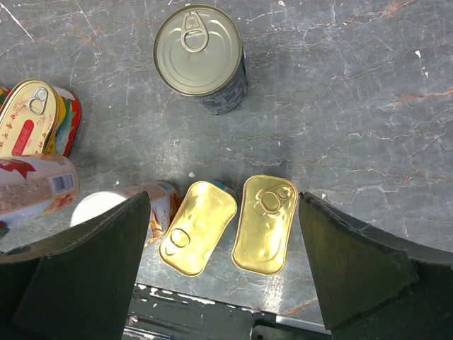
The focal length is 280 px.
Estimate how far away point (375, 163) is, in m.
0.31
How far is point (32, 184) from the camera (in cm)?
25.3
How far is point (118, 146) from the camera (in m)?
0.35
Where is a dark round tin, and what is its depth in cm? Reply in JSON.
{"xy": [199, 56], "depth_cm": 22.6}
